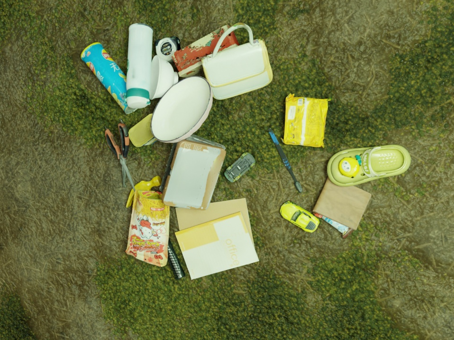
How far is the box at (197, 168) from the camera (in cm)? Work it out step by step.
Edge pixels: (200, 137), (178, 207)
Real size across the view ≈ 19.4 cm
Apparent size = √((200 - 178)² + (207 - 137)²) = 73 px
Focal length ≈ 430 px
Depth = focal length × real size / apparent size = 430 × 19.4 / 73 = 114.3 cm
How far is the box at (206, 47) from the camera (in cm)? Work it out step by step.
Edge pixels: (176, 68), (235, 36)
Real size across the view ≈ 17.4 cm
Apparent size = √((235 - 176)² + (68 - 36)²) = 67 px
Depth = focal length × real size / apparent size = 430 × 17.4 / 67 = 111.7 cm
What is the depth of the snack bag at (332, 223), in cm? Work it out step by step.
Edge pixels: (313, 213), (350, 234)
Real size across the view ≈ 10.7 cm
Apparent size = √((350 - 313)² + (234 - 213)²) = 43 px
Depth = focal length × real size / apparent size = 430 × 10.7 / 43 = 107.0 cm
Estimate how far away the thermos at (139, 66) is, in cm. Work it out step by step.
Edge pixels: (140, 23), (137, 109)
Real size across the view ≈ 23.1 cm
Apparent size = √((140 - 137)² + (109 - 23)²) = 86 px
Depth = focal length × real size / apparent size = 430 × 23.1 / 86 = 115.5 cm
